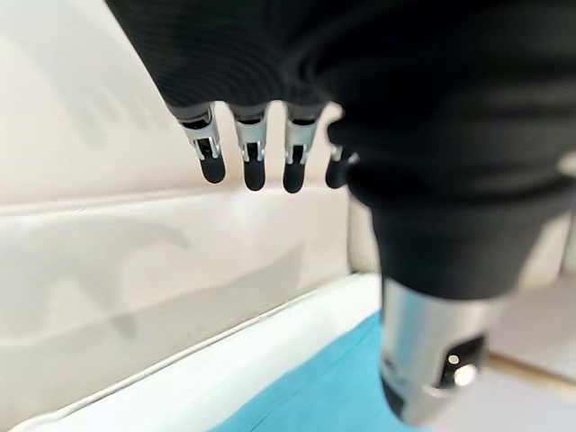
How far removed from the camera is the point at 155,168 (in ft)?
0.914

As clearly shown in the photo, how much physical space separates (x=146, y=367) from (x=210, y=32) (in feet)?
1.087

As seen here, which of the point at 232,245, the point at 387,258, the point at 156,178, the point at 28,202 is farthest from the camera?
the point at 232,245

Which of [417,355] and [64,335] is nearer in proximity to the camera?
[417,355]

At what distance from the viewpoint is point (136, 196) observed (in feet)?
0.891

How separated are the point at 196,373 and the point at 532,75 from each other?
0.338m

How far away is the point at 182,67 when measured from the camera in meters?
0.076

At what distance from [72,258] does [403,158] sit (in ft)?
0.947

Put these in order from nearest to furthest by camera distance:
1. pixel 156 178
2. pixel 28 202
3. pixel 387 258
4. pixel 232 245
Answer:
pixel 387 258, pixel 28 202, pixel 156 178, pixel 232 245

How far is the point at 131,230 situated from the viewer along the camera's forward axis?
27.4 centimetres

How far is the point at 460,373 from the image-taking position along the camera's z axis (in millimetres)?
73

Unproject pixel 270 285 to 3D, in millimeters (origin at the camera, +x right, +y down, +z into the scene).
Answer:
(-34, 79, 416)

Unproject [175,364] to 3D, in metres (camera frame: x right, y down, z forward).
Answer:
(-0.128, 0.142, 0.304)

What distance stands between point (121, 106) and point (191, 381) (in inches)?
10.67

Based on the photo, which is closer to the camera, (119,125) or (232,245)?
(119,125)

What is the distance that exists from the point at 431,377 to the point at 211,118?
0.136 meters

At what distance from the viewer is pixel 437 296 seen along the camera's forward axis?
0.201ft

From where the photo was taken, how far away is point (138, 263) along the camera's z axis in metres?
0.283

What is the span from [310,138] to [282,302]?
33.4 centimetres

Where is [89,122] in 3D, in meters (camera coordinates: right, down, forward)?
(-0.171, -0.091, 0.237)

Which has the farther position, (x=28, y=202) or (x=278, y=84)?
(x=28, y=202)

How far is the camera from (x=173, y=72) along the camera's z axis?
0.079 meters

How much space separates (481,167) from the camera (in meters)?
0.048
